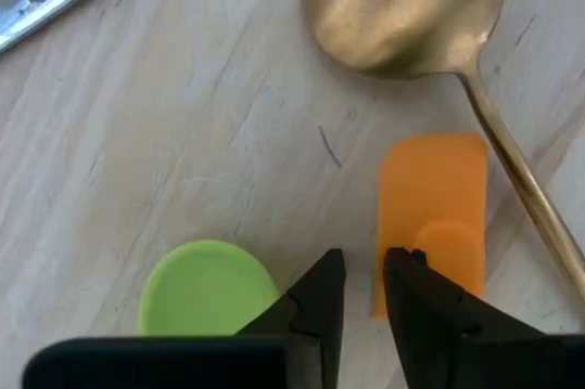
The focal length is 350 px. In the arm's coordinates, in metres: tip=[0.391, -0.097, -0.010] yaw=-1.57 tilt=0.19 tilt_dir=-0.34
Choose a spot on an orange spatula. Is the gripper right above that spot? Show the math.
Orange spatula: pixel (434, 221)
Where the gripper would land: (358, 260)
Gap right in the image ≈ 0.021 m
Gap up in the image ≈ 0.014 m
Image right, in the arm's axes = (cos(yaw), sin(yaw)) = (cos(-1.57), sin(-1.57)) = (0.001, -1.000)
Image up, in the arm's axes = (-sin(yaw), cos(yaw)) = (1.000, 0.001)
Move = gap right × image right + gap up × image up = 0.021 × (0.001, -1.000) + 0.014 × (1.000, 0.001) = (0.014, -0.021) m
New position = tip + move = (0.391, -0.097) + (0.014, -0.021) = (0.405, -0.118) m
Length of the move = √(0.014² + (-0.021)²) = 0.025 m
Lined up (within 0.02 m)? 0.025 ≥ 0.02, so no
